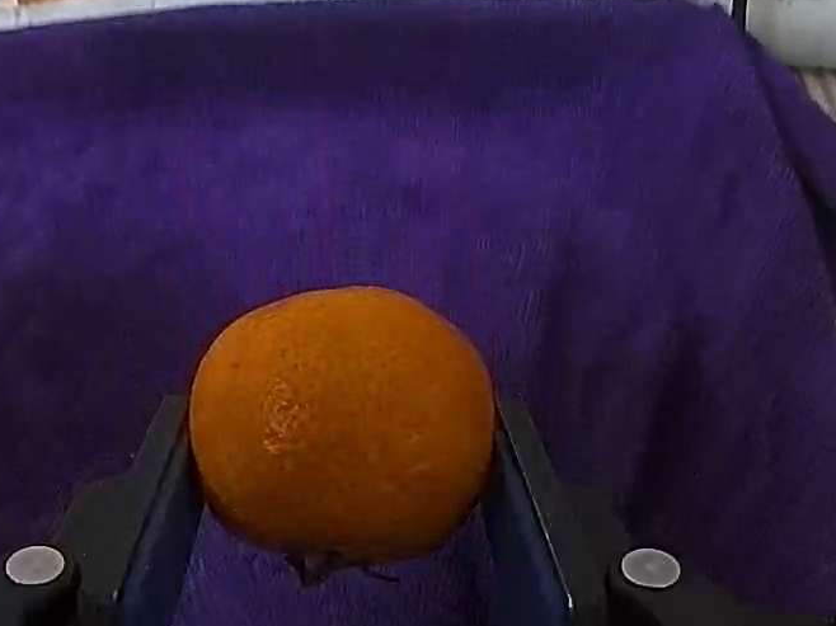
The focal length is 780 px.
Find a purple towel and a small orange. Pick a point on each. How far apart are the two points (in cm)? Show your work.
Purple towel: at (13, 234), depth ~ 22.6 cm
Small orange: at (338, 412), depth ~ 9.3 cm
Difference in the image plane ~ 10.3 cm
Depth difference = 22.6 - 9.3 = 13.3 cm
Distance = sqrt(difference in the image plane**2 + depth difference**2) = sqrt(10.3**2 + 13.3**2) = 16.8 cm
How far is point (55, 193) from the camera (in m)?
0.23
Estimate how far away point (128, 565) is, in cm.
7.5
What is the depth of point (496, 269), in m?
0.18
